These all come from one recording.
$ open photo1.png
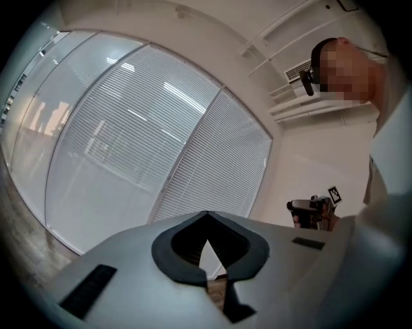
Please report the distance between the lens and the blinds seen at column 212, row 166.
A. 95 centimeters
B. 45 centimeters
A
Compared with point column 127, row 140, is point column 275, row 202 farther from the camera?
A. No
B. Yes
B
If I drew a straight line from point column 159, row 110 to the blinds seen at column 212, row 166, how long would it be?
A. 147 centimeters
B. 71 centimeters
B
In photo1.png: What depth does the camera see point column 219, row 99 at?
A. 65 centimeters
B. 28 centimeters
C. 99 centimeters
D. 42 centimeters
C
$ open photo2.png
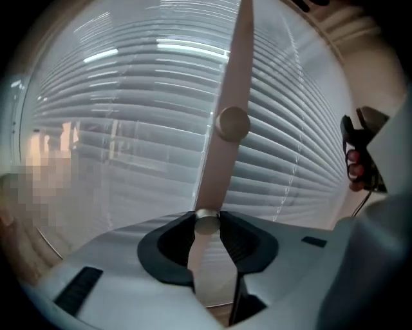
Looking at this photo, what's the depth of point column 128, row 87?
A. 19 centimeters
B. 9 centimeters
B
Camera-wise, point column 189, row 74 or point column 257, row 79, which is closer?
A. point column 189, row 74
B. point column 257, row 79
A
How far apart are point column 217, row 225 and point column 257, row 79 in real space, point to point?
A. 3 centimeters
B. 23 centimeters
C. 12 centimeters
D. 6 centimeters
B
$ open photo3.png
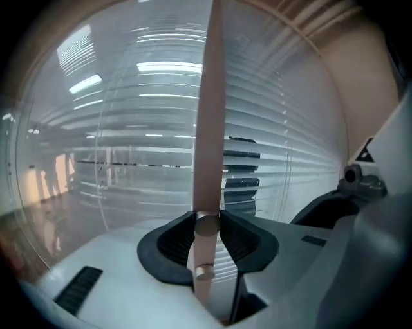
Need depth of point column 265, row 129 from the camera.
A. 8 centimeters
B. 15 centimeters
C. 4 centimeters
B
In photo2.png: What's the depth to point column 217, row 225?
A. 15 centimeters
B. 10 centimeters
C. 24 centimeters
B
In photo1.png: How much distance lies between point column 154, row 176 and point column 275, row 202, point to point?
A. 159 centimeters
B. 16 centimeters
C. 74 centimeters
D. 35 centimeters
A
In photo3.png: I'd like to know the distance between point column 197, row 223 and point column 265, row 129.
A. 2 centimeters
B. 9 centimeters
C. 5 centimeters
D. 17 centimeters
D
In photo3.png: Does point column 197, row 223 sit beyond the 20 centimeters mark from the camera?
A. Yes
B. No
B
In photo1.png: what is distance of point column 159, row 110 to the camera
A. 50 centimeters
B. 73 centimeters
B
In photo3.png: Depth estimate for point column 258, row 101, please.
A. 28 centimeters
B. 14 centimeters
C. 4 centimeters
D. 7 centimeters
B
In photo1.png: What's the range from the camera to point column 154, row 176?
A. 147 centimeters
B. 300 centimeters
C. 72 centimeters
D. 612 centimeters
C
